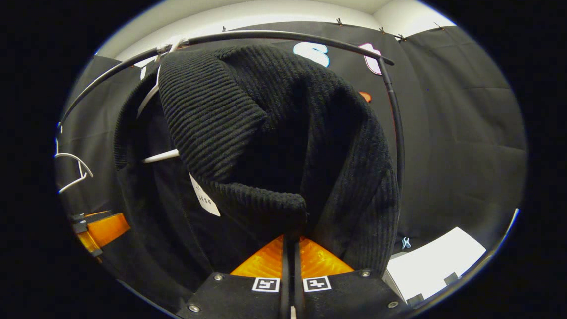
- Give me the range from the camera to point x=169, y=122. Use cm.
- About 7.9 cm.
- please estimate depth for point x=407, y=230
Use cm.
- About 90.8 cm.
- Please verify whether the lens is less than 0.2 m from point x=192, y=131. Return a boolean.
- True
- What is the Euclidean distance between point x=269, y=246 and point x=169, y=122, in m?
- About 0.123 m.
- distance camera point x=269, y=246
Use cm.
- About 10.6 cm.
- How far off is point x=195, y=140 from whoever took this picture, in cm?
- About 8.2 cm.
